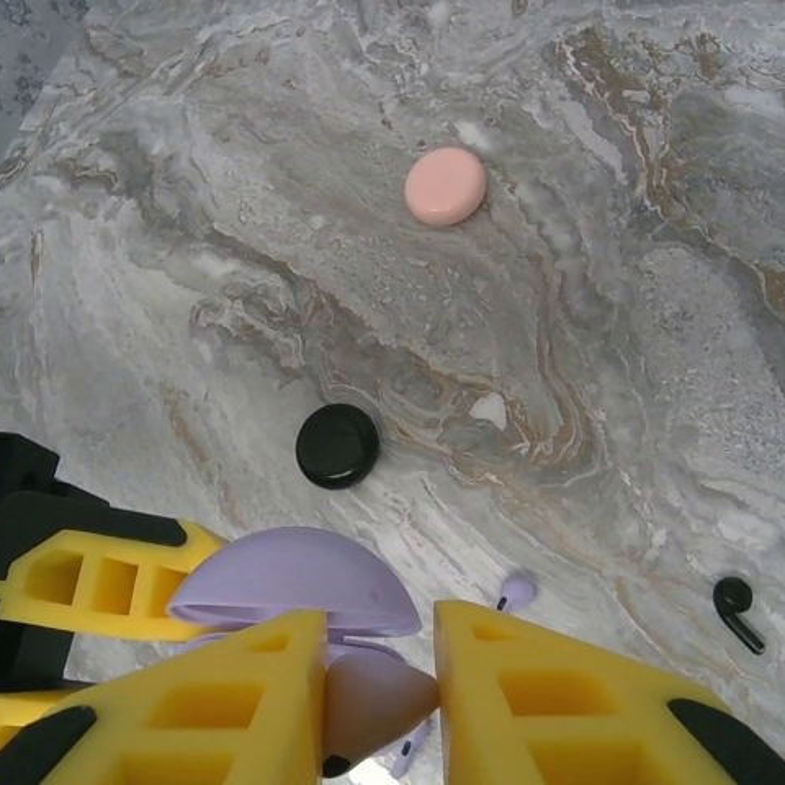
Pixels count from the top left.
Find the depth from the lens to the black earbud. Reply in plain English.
Around 28 centimetres.
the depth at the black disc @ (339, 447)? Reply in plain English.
Around 36 centimetres.
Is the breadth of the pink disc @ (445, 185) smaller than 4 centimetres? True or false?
False.
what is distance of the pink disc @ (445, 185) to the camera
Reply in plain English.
Approximately 38 centimetres.
